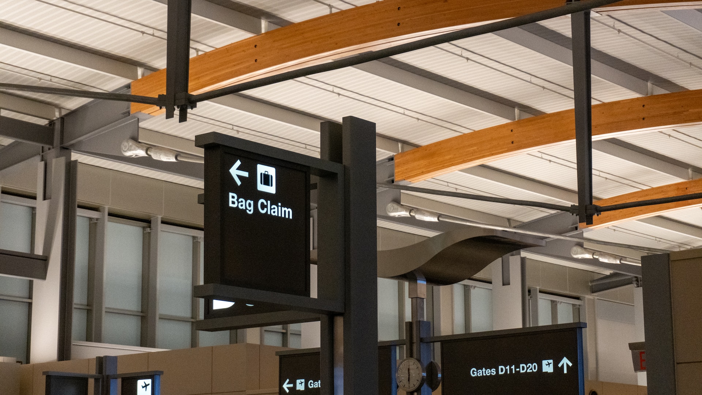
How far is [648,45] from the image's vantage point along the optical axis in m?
12.7

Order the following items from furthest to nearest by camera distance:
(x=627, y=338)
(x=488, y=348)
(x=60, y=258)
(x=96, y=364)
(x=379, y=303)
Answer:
(x=627, y=338)
(x=379, y=303)
(x=60, y=258)
(x=96, y=364)
(x=488, y=348)

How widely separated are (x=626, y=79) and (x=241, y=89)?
985 centimetres

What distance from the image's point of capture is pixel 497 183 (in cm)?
1848

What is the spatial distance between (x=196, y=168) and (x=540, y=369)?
446 inches

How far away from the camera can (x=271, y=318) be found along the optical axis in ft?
12.6

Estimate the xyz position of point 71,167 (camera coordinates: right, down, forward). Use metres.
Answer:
(-4.77, -0.51, 15.34)

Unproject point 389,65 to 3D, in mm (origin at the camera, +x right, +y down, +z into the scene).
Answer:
(575, -1953, 13281)

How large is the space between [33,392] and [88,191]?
420 centimetres

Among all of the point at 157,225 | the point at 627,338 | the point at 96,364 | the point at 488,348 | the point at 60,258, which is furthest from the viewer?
the point at 627,338

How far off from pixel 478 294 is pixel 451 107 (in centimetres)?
1072

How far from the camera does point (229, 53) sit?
11.2 metres

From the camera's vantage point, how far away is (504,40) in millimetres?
12359

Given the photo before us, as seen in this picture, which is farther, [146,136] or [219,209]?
[146,136]

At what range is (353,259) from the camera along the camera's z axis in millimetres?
3848

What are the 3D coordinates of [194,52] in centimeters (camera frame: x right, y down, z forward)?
(-218, -203, 1253)

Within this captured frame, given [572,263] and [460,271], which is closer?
[460,271]

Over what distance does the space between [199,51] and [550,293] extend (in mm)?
16036

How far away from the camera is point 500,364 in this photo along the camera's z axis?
6.24 meters

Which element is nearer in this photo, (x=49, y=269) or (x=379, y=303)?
(x=49, y=269)

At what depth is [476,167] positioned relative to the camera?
17875mm

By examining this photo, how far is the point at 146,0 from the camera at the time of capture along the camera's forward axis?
11312mm

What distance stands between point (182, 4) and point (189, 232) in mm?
13965
